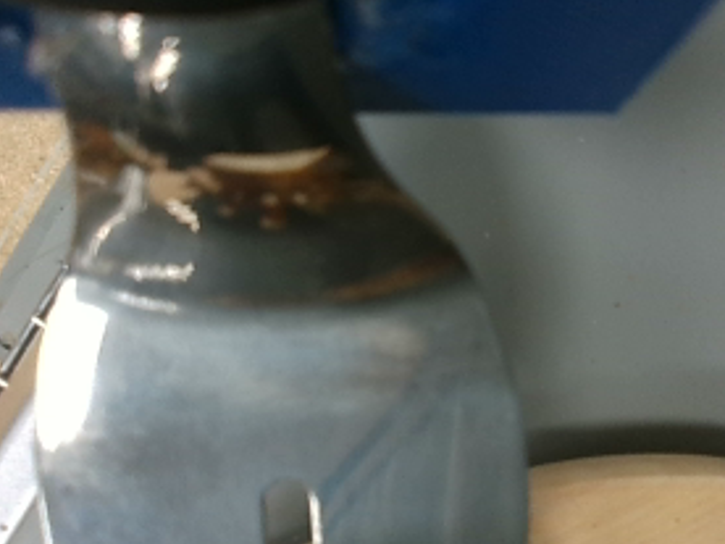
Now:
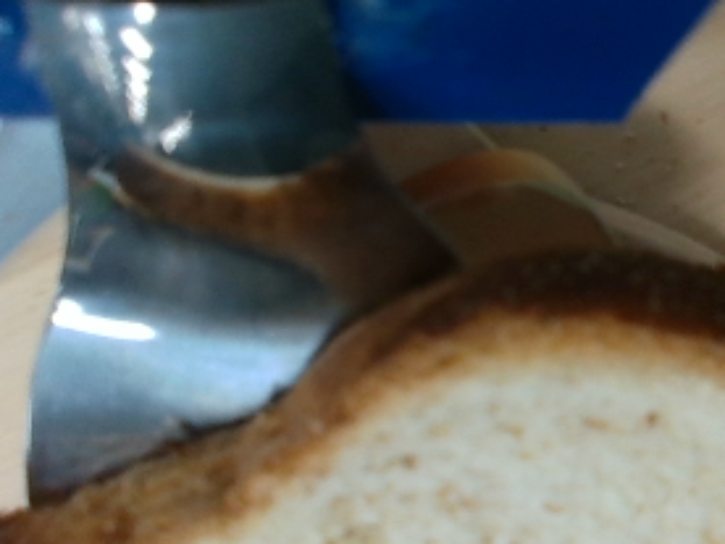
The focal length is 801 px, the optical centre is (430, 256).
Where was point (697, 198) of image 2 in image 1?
out of view
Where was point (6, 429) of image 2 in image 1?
out of view
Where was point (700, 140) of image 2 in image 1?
out of view
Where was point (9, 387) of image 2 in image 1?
out of view
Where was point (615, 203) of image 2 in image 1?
out of view
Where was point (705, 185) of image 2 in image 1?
out of view
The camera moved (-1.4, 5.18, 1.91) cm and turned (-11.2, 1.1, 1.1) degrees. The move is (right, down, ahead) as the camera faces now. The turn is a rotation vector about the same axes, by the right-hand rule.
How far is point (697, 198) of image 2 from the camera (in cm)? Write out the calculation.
In image 1: out of view, so can't triangulate
Depth ≈ 11.5 cm
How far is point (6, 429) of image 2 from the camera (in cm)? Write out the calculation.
In image 1: out of view, so can't triangulate
Depth ≈ 12.1 cm
